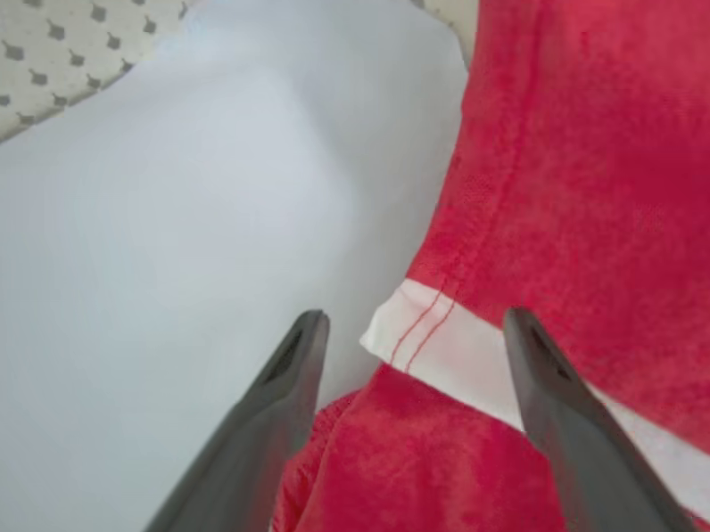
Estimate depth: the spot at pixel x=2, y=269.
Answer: 0.16 m
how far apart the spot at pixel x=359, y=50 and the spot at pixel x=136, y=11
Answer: 0.07 m
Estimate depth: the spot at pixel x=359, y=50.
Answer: 0.16 m
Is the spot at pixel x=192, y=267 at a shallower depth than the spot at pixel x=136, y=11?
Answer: no
